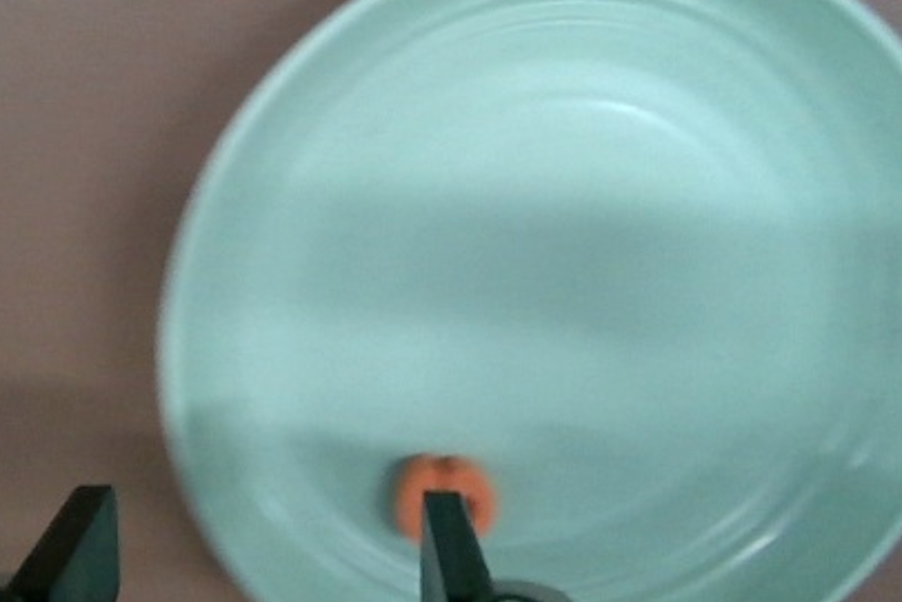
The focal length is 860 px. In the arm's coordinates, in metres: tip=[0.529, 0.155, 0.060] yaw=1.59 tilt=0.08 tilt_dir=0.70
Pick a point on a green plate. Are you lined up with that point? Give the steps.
Green plate: at (614, 221)
Going straight down, the gripper lands at: (273, 417)
Offset right in the image: about 0.087 m
Offset up in the image: about 0.048 m
Image right, in the arm's axes = (cos(yaw), sin(yaw)) = (cos(1.59), sin(1.59)) = (-0.019, 1.000)
Image up, in the arm's axes = (-sin(yaw), cos(yaw)) = (-1.000, -0.019)
Move = offset right * image right + offset up * image up = 0.087 * (-0.019, 1.000) + 0.048 * (-1.000, -0.019) = (-0.050, 0.086) m
New position = tip + move = (0.529, 0.155) + (-0.050, 0.086) = (0.479, 0.241) m
Distance to move = sqrt((-0.050)^2 + 0.086^2) = 0.099 m
Lined up (within 0.02 m)? 0.099 >= 0.02, so no
